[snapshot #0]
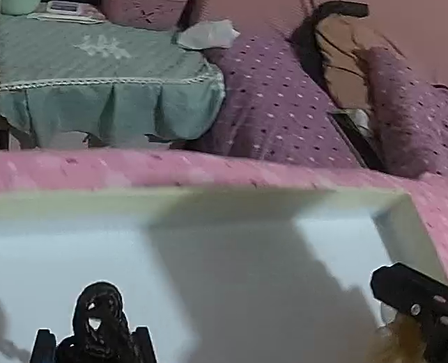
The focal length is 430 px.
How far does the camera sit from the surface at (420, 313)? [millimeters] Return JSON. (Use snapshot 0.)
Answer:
{"answer_mm": 195}
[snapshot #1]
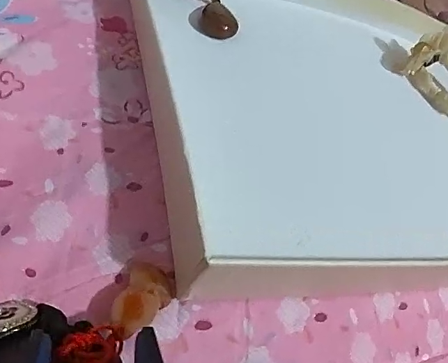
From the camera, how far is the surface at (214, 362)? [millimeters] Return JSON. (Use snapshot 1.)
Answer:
{"answer_mm": 143}
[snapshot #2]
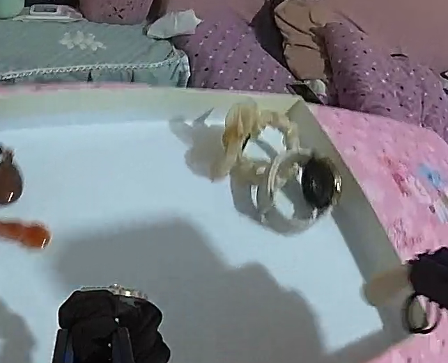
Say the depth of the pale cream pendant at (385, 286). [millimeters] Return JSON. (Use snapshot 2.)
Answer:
{"answer_mm": 214}
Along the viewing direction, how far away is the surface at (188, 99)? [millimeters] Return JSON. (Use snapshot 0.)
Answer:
{"answer_mm": 870}
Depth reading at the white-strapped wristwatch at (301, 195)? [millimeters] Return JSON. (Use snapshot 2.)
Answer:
{"answer_mm": 369}
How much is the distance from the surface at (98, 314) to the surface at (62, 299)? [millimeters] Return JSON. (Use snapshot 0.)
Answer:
{"answer_mm": 79}
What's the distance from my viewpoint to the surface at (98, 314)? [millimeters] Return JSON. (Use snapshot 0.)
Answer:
{"answer_mm": 116}
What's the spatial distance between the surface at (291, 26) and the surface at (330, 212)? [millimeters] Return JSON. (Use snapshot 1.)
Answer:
{"answer_mm": 158}
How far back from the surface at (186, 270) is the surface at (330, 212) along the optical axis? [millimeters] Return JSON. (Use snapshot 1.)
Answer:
{"answer_mm": 61}
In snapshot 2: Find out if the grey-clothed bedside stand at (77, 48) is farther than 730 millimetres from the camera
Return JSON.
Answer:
{"answer": true}
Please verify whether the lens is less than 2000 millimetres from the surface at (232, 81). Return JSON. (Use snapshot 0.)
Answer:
{"answer": true}
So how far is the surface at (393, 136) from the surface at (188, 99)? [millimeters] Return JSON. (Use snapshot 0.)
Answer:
{"answer_mm": 458}
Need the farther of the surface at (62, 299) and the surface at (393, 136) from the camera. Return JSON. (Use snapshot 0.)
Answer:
{"answer": "surface at (393, 136)"}
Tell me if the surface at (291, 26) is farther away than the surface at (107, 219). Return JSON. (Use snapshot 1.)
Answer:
{"answer": true}
